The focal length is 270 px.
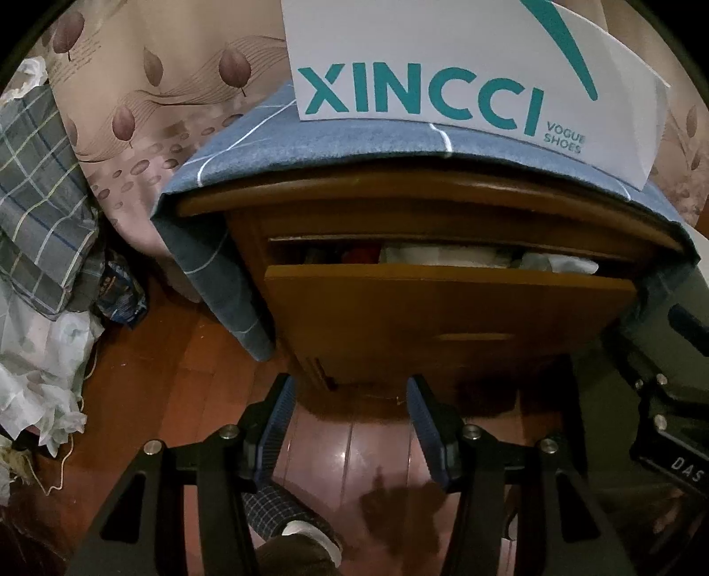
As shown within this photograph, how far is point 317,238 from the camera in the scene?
0.705 feet

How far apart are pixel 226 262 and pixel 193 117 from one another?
36.9 cm

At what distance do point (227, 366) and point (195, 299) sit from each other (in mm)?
199

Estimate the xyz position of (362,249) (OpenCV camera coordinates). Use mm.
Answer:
(13, -57, 280)

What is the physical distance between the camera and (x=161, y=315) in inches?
27.56

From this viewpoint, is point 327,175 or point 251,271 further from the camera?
point 251,271

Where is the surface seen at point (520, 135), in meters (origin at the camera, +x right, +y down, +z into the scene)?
(0.114, -0.114, 0.130)

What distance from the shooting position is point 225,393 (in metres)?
0.549

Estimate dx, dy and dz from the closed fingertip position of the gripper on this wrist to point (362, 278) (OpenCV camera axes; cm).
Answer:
(0.9, -5.4, 7.0)

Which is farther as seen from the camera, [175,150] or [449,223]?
[175,150]

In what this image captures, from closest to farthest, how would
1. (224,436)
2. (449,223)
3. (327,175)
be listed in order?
(224,436) → (327,175) → (449,223)

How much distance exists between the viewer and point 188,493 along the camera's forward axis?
0.410 metres

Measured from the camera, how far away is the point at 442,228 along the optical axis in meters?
0.193

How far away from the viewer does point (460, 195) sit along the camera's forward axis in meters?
0.135

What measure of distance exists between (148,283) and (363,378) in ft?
2.755

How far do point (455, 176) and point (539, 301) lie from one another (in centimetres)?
15.1

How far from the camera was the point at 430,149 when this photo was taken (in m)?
0.103

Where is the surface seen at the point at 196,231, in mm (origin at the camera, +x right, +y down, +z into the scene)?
(-123, -58, 188)

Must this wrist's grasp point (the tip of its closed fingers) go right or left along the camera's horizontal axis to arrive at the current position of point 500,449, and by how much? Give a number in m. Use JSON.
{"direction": "right", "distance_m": 0.046}

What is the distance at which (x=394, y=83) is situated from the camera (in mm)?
129

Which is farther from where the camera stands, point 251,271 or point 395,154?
point 251,271

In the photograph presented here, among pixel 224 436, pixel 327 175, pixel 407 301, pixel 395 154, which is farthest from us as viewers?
pixel 407 301

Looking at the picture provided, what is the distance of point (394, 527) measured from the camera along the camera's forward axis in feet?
1.210

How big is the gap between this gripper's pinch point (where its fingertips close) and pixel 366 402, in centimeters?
42.2

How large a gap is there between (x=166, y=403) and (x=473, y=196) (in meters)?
0.732

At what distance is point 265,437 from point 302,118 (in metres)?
0.196

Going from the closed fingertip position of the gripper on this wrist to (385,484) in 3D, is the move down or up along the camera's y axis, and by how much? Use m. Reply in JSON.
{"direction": "down", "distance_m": 0.296}
